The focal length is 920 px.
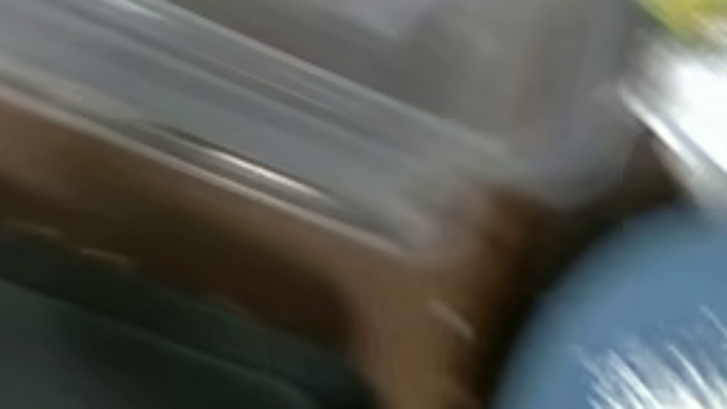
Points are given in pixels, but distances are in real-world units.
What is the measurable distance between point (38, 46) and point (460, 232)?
0.157m

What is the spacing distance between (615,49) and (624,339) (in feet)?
0.368

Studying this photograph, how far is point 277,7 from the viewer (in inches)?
12.81

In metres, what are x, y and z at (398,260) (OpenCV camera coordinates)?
(0.011, 0.020, 0.324)

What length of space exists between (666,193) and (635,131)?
0.027 metres

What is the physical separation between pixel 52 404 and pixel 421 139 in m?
0.156

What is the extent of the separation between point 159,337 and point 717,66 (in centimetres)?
22.4

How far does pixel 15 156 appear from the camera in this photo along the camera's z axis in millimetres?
288

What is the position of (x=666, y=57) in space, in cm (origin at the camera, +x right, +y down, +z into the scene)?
(11.0, -5.3, 35.5)

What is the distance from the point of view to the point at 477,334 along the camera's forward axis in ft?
1.079

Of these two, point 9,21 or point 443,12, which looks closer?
point 9,21

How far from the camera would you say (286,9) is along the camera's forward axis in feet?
1.071

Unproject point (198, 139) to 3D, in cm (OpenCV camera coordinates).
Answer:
(-5.6, -2.1, 30.4)

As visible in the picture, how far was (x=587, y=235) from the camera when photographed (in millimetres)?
350

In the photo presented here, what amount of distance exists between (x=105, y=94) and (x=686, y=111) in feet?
0.686

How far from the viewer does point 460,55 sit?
1.128 ft

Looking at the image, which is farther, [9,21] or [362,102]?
[362,102]

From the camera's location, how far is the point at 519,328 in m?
0.334

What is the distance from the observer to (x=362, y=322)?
0.315 m

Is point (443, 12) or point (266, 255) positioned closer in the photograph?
point (266, 255)

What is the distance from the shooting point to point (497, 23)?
351 millimetres
